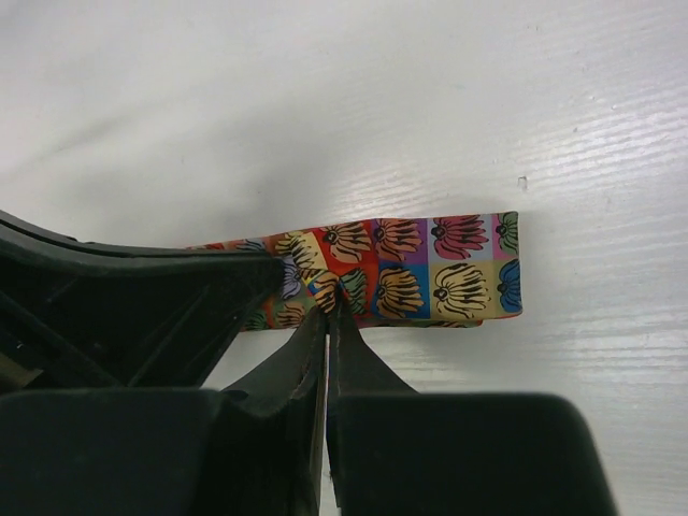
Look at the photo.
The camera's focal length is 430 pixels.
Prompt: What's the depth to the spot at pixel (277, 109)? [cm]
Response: Approximately 19.5 centimetres.

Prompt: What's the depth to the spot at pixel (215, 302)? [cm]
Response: Approximately 17.4 centimetres.

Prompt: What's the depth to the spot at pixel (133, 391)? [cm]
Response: Approximately 3.5 centimetres.

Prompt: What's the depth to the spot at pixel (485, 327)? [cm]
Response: Approximately 17.1 centimetres.

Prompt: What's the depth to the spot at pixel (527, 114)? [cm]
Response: Approximately 15.7 centimetres.

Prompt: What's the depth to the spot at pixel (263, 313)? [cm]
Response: Approximately 19.8 centimetres.

